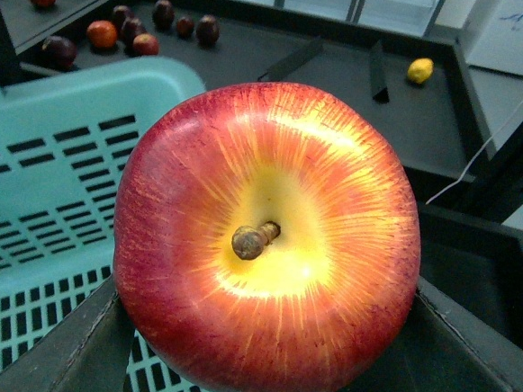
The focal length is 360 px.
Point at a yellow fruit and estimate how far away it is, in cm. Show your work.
Pixel: (420, 69)
Edge pixels: (414, 83), (426, 57)
Apparent size = √((426 − 414)² + (83 − 57)²) = 29 px
Physical size ≈ 8.5 cm
Distance = focal length × physical size ÷ apparent size = 360 × 8.5 ÷ 29 = 105.5 cm
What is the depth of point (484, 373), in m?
0.065
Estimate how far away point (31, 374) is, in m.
0.060
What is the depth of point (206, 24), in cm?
110.7
